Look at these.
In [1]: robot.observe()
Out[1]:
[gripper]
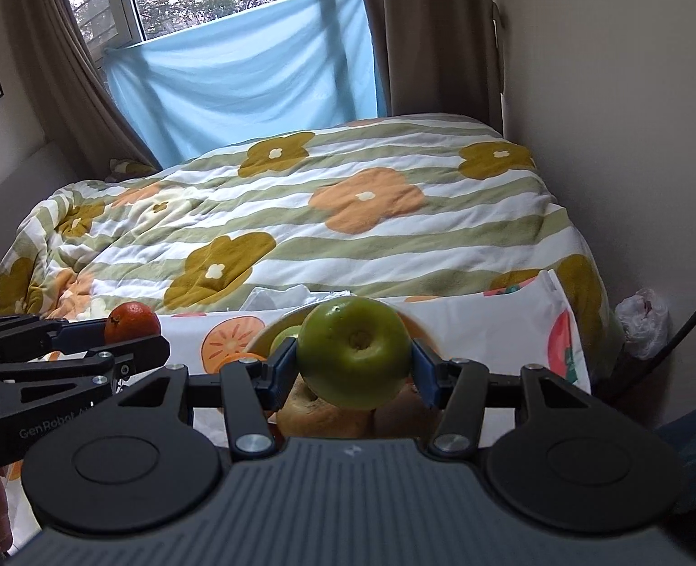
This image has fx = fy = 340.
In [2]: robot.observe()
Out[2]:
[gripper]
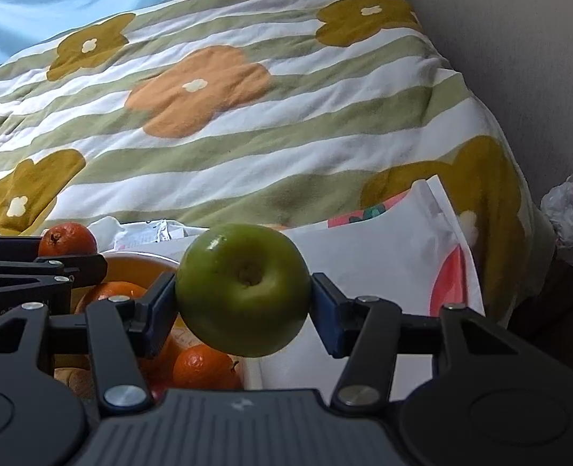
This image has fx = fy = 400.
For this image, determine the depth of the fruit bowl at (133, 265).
24.7 centimeters

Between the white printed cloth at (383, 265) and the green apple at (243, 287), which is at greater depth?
The white printed cloth

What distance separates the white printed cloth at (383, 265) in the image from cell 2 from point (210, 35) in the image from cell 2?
77.1 centimeters

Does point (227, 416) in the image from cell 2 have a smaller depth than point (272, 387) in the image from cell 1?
Yes

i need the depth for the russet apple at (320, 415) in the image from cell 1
22.4 centimeters

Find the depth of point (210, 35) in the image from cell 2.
81.9 centimeters

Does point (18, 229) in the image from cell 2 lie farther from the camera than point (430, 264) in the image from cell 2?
Yes

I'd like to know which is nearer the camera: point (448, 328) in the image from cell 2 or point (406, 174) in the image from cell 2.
Point (448, 328) in the image from cell 2

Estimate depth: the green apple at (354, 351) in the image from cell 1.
12.2 centimeters

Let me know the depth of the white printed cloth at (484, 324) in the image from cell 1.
32.7 centimeters

